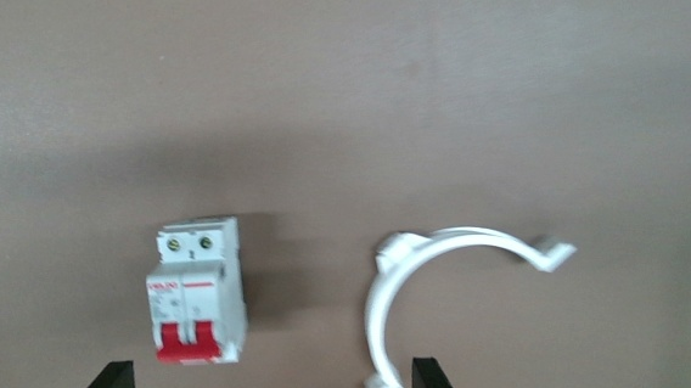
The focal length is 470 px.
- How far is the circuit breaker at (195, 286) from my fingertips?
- Around 3.3 inches
